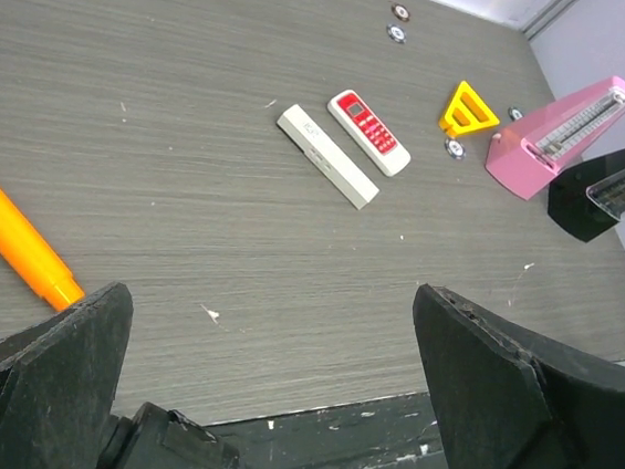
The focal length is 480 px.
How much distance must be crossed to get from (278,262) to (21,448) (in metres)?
0.440

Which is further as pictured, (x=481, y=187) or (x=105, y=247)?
(x=481, y=187)

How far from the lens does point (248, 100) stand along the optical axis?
599 mm

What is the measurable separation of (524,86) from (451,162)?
0.358 metres

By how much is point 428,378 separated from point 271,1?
0.693 m

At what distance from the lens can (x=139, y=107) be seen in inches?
20.40

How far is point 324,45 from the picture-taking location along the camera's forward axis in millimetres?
720

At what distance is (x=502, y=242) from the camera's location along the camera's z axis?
724mm

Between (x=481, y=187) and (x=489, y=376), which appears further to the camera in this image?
(x=481, y=187)

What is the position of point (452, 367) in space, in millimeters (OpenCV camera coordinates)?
(35, 33, 120)

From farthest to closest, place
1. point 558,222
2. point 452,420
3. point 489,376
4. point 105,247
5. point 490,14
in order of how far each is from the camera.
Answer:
point 490,14 > point 558,222 > point 105,247 > point 452,420 > point 489,376

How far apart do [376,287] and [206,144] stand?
0.259m

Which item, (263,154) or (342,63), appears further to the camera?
(342,63)

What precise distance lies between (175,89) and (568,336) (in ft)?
2.086

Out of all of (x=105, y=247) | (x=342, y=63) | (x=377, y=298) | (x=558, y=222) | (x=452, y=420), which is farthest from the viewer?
(x=558, y=222)

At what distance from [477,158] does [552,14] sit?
512 millimetres

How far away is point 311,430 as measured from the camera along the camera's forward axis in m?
0.457

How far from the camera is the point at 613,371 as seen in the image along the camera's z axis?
0.267ft

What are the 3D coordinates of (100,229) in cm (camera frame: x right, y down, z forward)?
(-20.0, -0.5, 44.0)

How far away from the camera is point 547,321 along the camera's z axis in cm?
69.1

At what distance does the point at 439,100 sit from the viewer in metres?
0.805

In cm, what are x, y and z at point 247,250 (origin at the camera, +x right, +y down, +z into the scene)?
(-7.0, 1.7, 50.7)

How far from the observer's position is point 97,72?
51.0 centimetres
